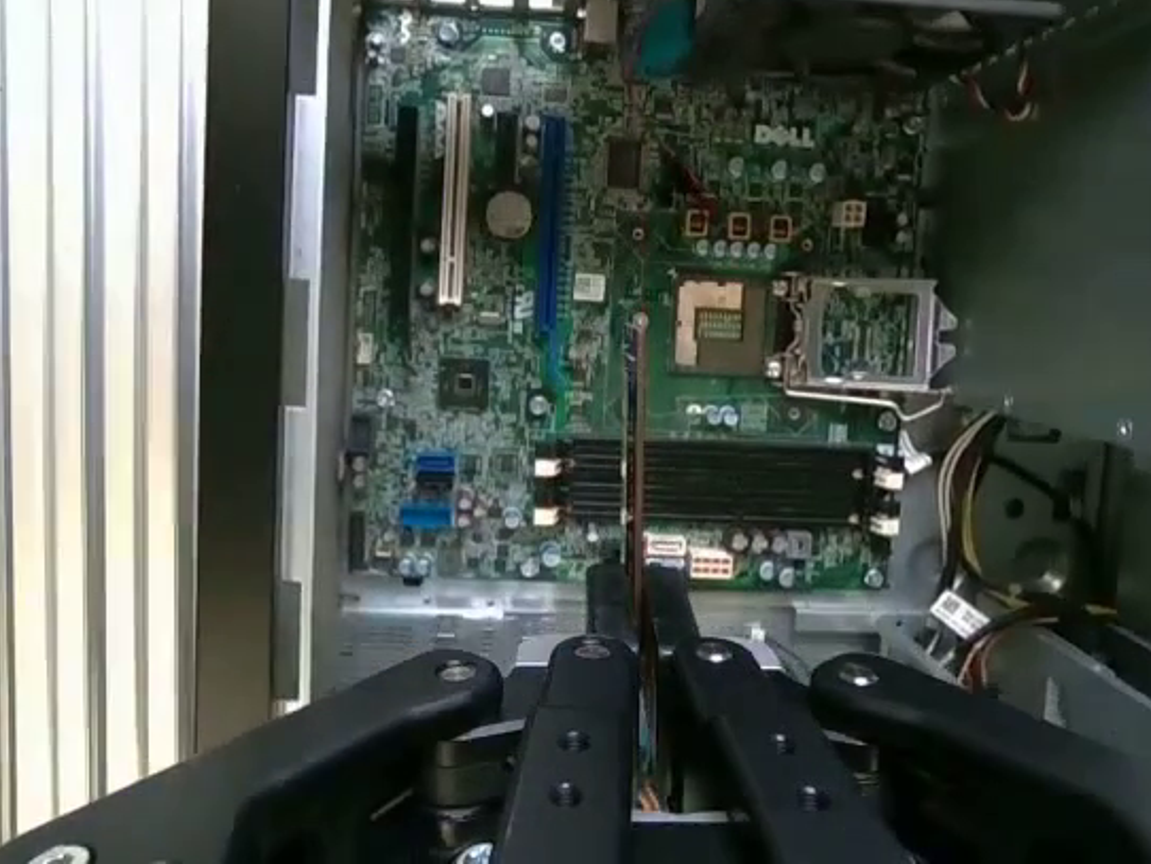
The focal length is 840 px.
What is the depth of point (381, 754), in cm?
9.6
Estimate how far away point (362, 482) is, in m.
0.36
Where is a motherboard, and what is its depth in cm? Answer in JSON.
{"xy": [599, 253], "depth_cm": 36.6}
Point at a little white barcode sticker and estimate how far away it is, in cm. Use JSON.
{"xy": [952, 610], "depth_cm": 36.6}
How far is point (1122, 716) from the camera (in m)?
0.30
